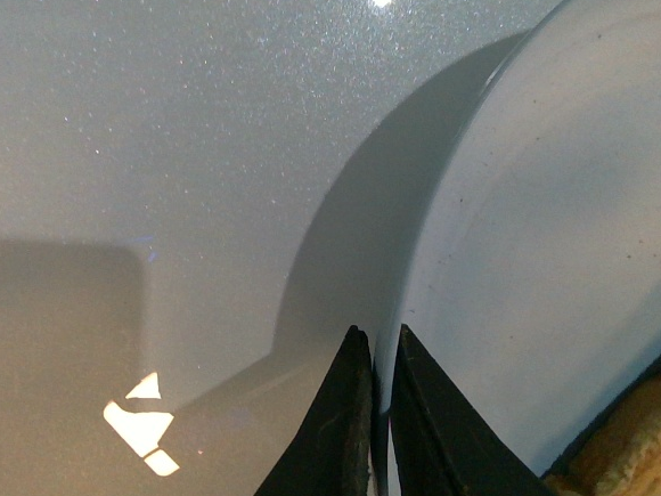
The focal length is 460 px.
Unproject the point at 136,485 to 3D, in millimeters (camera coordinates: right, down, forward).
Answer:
(-46, 57, 108)

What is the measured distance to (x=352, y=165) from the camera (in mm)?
106

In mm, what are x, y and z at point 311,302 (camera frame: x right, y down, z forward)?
(-4, 13, 109)

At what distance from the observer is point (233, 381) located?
0.108m

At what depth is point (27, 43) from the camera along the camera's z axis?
3.44 inches

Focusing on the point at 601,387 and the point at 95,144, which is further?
the point at 601,387

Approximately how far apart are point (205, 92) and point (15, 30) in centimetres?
3.6

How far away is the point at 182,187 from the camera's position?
0.099m

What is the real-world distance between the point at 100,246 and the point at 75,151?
0.80 inches

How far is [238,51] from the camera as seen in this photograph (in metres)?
0.097

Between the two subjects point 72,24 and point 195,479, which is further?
point 195,479

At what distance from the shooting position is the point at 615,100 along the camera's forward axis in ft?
0.381

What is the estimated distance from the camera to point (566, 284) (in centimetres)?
11.8

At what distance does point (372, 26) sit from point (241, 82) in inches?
1.29

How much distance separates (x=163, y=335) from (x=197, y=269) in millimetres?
17

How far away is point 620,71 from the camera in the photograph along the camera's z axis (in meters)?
0.114

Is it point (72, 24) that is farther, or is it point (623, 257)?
point (623, 257)

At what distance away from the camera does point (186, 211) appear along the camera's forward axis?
10.0cm

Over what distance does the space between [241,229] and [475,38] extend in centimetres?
7.2

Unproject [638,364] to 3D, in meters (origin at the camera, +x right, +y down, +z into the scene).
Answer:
(0.089, 0.034, 0.130)

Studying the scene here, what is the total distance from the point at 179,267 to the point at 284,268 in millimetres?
23
